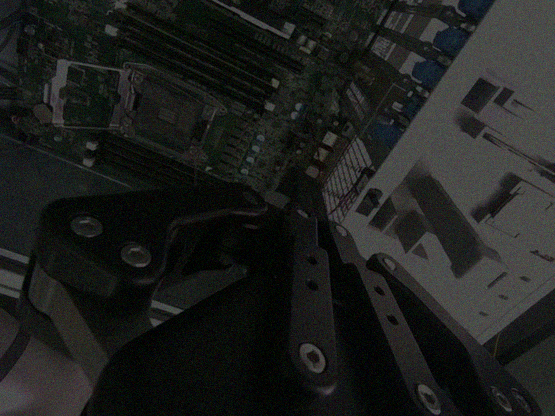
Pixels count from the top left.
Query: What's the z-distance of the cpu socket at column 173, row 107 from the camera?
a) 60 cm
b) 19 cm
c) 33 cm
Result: c
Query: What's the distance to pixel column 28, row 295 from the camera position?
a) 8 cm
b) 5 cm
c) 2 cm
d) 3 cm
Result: a
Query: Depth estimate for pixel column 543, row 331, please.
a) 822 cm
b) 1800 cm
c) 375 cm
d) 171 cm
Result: d
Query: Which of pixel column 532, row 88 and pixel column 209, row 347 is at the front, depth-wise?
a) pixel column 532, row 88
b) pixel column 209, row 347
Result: b
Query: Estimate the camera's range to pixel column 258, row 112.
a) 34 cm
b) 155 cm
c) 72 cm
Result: a
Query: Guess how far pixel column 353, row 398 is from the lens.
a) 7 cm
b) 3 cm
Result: a
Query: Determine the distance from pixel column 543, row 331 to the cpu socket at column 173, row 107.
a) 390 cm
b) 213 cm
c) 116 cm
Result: b
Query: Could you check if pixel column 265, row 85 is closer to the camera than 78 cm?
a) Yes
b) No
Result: a
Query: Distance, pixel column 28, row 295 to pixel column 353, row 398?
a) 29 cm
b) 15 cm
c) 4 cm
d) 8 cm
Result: d
